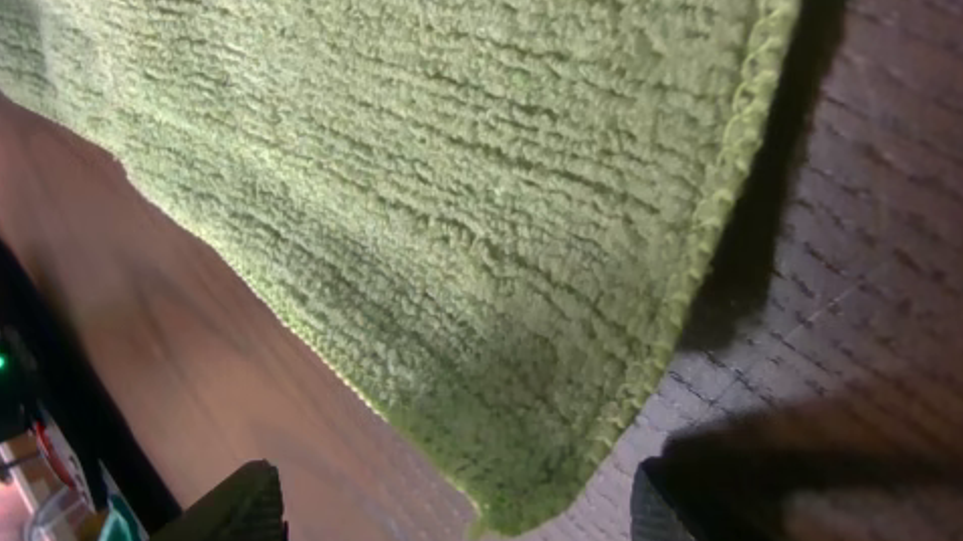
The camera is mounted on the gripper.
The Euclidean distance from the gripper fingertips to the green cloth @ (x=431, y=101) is 6cm.
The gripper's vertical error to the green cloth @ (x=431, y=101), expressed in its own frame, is 5cm up.
